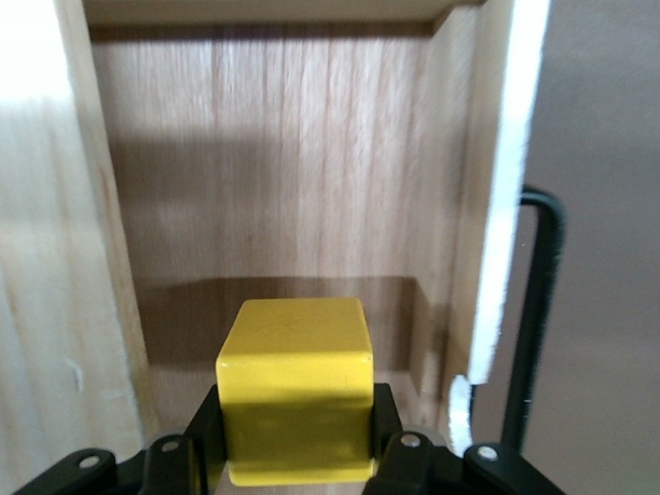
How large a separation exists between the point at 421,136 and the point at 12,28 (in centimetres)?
14.4

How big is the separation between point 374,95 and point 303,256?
0.080 meters

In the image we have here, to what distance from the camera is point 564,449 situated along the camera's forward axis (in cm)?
39.6

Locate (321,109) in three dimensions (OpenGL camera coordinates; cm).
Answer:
(-0.4, 6.0, -18.1)

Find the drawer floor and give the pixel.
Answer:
(271, 205)

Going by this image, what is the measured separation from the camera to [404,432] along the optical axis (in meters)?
0.116

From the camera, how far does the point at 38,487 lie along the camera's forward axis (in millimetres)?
95

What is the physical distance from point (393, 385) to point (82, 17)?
201mm

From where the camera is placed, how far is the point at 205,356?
0.222m

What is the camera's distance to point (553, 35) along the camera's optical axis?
0.283m

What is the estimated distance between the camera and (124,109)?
18.5cm

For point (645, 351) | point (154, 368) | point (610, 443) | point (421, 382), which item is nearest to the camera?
point (421, 382)

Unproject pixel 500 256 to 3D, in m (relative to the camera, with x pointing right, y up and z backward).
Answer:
(0.058, -0.003, -0.143)

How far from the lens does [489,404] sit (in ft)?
1.235

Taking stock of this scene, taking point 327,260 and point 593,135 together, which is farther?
point 593,135

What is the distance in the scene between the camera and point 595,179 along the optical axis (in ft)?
1.024

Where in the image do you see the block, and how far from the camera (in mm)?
[296, 389], 132 mm

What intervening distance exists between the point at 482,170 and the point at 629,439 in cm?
39.2

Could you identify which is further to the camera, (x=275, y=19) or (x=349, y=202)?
(x=349, y=202)
